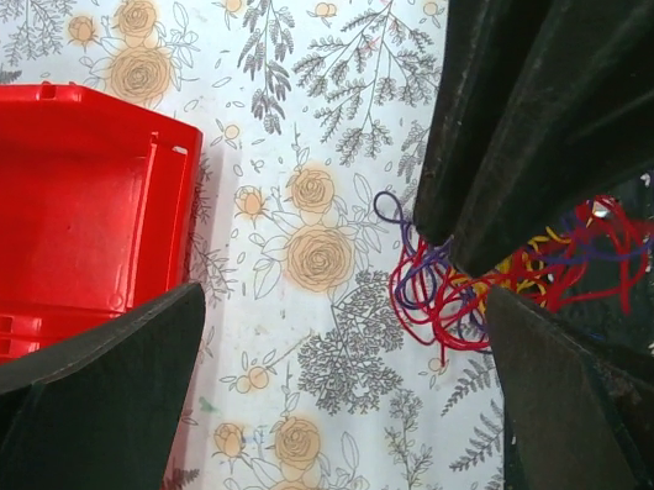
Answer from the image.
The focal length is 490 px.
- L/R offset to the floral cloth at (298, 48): Left 3.3 centimeters
